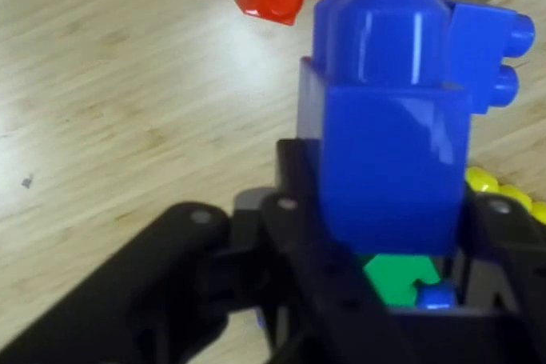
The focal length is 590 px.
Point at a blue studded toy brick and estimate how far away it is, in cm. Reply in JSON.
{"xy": [492, 32], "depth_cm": 33.2}
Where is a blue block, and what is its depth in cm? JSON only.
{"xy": [382, 108], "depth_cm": 12.7}
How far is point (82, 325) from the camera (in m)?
0.089
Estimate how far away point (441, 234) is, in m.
0.132
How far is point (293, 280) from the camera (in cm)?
9.5
